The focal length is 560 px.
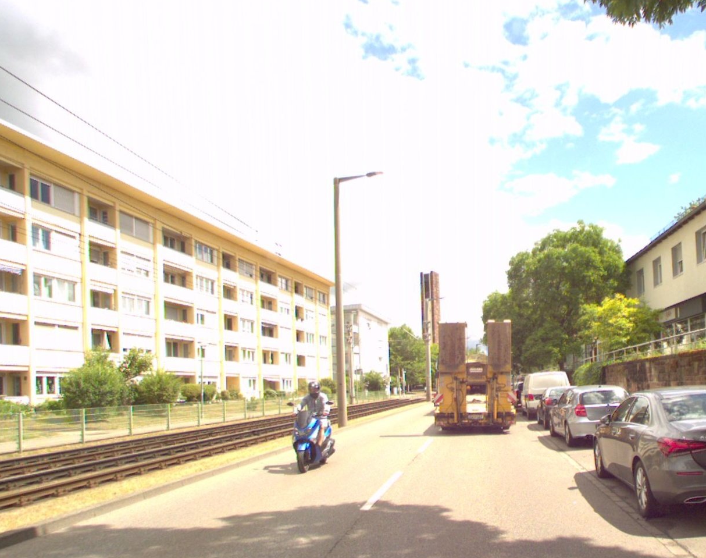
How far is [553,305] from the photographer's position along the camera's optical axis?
32.0m

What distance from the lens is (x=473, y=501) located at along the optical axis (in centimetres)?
693

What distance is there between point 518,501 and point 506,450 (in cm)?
596

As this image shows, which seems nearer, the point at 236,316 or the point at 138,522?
the point at 138,522

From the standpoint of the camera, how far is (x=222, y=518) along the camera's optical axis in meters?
6.73

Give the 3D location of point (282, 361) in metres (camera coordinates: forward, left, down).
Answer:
(60.37, 6.82, 8.58)

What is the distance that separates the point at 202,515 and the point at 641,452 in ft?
17.3

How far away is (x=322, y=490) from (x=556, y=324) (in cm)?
2101

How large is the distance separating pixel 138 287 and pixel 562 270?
2872 centimetres

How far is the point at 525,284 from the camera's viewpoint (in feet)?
93.7

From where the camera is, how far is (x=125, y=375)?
33321mm

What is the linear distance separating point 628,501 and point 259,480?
5854mm

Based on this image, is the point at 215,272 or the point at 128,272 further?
the point at 215,272

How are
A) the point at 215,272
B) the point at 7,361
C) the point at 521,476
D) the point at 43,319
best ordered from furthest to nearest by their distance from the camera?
the point at 215,272, the point at 43,319, the point at 7,361, the point at 521,476

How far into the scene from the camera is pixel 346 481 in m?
9.02

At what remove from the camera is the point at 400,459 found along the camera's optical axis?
1111 cm

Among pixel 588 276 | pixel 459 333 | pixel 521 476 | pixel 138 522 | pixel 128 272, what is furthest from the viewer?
pixel 128 272

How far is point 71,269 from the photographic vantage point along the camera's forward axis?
1459 inches

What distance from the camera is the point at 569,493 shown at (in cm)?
706

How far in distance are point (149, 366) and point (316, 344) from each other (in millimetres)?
35263

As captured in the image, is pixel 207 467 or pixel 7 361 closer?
pixel 207 467

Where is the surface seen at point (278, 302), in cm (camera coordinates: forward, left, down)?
(6032, 702, 255)

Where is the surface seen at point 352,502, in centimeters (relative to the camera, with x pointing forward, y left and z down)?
(722, 1, 288)
